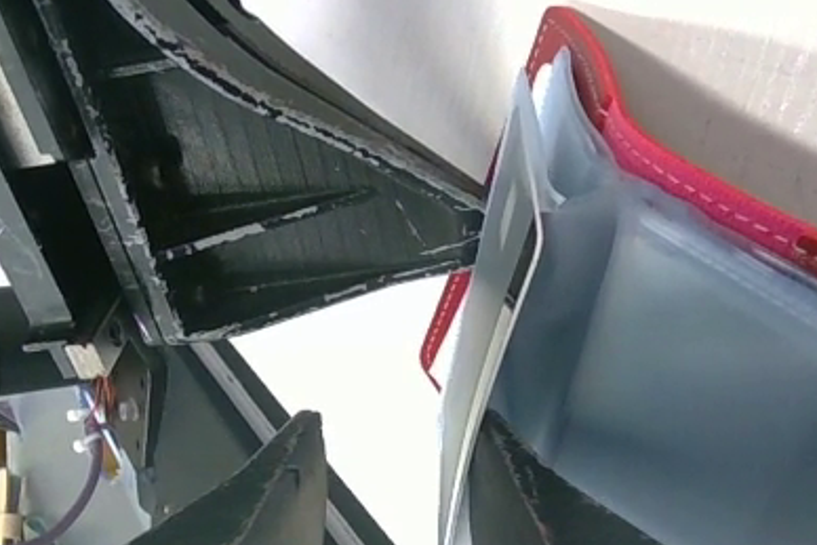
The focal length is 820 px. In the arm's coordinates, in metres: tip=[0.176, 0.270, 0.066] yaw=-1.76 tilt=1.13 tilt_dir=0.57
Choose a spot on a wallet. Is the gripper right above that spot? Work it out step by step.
Wallet: at (796, 409)
Where the gripper would land: (542, 399)
Error right in the picture ≈ 0.049 m
Error up in the picture ≈ 0.007 m
Picture right, in the arm's axes = (cos(yaw), sin(yaw)) = (cos(-1.76), sin(-1.76)) = (-0.188, -0.982)
Picture up, in the arm's axes = (-sin(yaw), cos(yaw)) = (0.982, -0.188)
Move = error right × picture right + error up × picture up = 0.049 × (-0.188, -0.982) + 0.007 × (0.982, -0.188) = (-0.002, -0.049) m
Target = tip + move = (0.176, 0.270) + (-0.002, -0.049) = (0.174, 0.221) m
Distance to move = √((-0.002)² + (-0.049)²) = 0.049 m
Lined up (within 0.02 m)? 0.049 ≥ 0.02, so no
